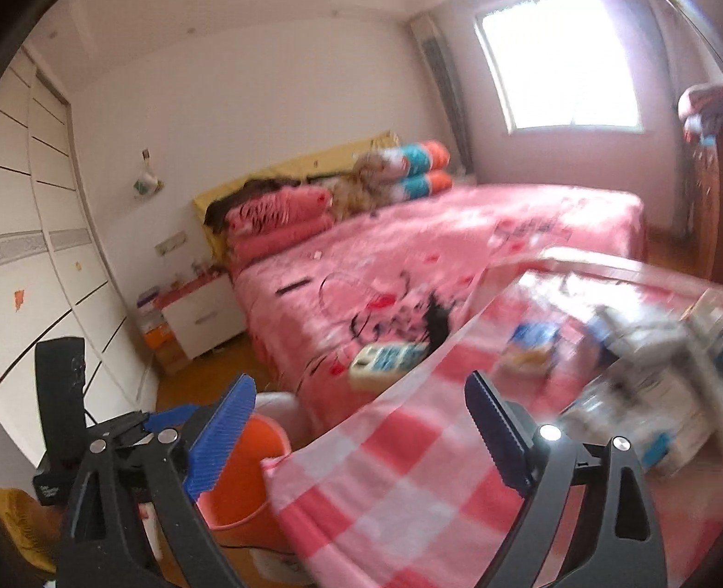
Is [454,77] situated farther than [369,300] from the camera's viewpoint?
Yes

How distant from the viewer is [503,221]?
3.212 ft

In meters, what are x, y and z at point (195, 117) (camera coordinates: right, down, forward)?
(-1.254, -1.338, 1.573)

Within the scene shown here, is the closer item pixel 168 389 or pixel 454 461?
pixel 454 461

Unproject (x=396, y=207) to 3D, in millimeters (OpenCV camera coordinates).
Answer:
(232, -570, 1813)

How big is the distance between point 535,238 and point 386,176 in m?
1.332

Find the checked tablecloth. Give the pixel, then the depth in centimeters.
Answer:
(407, 478), 19.5 centimeters

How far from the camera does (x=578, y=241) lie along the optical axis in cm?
63.9

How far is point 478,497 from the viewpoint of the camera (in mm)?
159

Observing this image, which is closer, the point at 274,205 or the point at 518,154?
the point at 274,205

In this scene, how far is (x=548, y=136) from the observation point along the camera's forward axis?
188.3cm

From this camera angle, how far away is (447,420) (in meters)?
0.234

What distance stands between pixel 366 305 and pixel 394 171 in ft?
4.624

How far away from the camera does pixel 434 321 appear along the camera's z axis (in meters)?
0.414

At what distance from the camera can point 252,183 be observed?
67.52 inches

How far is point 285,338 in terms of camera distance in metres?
0.749

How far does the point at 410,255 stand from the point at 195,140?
1.858 metres

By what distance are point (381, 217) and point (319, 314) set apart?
42.20 inches
